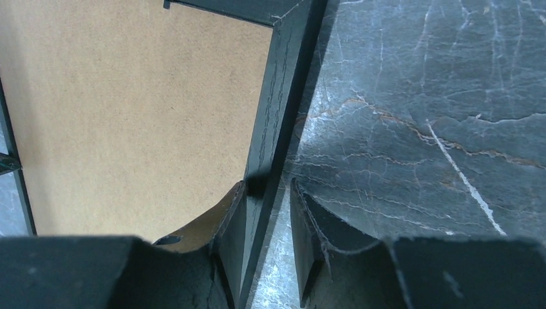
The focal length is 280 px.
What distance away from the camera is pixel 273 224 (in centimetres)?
17.0

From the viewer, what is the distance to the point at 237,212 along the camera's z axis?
10.4cm

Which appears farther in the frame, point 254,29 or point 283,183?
point 283,183

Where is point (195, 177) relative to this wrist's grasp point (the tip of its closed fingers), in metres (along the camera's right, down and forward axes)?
(-0.048, -0.002, 0.032)

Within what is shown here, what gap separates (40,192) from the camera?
325 mm

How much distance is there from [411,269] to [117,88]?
8.34 inches

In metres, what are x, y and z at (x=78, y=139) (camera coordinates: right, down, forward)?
(-0.169, -0.014, 0.241)

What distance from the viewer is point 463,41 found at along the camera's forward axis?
98mm

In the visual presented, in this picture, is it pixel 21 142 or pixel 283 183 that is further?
pixel 21 142

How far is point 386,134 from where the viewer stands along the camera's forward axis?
0.121 meters

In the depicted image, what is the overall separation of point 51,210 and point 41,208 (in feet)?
0.094

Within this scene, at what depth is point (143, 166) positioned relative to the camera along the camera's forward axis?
20.5cm

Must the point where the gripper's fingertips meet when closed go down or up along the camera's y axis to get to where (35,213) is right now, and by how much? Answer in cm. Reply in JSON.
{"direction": "down", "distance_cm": 5.8}

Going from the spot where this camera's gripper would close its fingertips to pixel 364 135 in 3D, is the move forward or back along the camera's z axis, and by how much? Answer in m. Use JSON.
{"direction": "back", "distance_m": 0.023}

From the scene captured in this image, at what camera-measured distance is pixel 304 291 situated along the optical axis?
9.0 cm

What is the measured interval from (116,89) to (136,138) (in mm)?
36

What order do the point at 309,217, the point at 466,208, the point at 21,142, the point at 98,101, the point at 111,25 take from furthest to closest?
the point at 21,142
the point at 98,101
the point at 111,25
the point at 466,208
the point at 309,217

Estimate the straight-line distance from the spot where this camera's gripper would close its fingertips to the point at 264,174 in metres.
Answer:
0.007

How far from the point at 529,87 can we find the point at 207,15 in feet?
0.448

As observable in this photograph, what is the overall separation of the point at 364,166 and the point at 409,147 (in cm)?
2.2

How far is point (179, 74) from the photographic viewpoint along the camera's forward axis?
16.1cm

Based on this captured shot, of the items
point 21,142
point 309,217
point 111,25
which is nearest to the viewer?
point 309,217

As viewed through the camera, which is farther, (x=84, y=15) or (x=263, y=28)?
(x=84, y=15)

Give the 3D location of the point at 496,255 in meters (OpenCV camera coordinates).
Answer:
(0.026, 0.012, 0.032)

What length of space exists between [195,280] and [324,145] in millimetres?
99

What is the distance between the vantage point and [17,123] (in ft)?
0.972

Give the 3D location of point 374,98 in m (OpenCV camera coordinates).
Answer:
(0.044, -0.024, 0.119)
